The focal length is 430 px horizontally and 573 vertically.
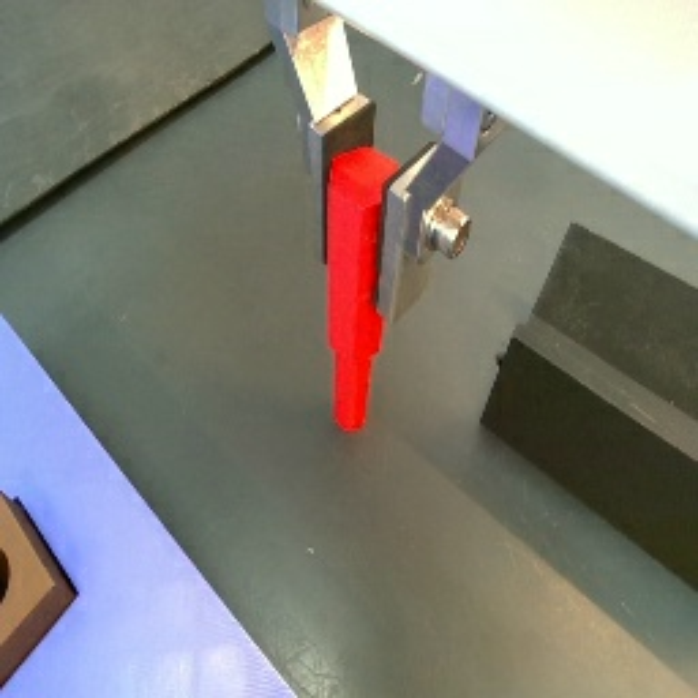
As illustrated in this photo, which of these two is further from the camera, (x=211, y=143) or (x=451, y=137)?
(x=211, y=143)

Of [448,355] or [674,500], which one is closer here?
[674,500]

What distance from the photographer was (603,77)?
0.06m

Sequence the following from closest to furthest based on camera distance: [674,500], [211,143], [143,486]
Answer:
[674,500] → [143,486] → [211,143]

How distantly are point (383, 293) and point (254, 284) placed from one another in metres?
0.12

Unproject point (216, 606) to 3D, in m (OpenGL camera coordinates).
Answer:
(-0.033, -0.051, -0.112)

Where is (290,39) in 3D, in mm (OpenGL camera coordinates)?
(-14, 66, -120)

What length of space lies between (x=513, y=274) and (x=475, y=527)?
12.0 cm

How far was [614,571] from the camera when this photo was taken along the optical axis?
0.553ft

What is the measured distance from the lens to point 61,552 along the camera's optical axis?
0.12 m

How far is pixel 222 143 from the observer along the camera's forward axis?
1.000ft

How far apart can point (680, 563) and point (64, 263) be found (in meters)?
0.32

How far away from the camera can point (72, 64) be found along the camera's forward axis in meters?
0.28

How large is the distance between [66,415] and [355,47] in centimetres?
33.7

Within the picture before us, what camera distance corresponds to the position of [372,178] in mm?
132

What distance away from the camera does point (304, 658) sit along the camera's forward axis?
15.4cm

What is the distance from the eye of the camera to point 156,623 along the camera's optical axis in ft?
0.36

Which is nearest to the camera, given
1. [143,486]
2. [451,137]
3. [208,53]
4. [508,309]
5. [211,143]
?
[451,137]

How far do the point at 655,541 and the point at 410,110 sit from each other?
0.860 ft

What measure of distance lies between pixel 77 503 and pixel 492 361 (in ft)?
0.60

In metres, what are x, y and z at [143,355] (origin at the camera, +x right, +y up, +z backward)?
(-0.101, -0.001, -0.217)

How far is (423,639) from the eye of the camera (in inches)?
6.18

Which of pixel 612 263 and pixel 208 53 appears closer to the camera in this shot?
pixel 612 263
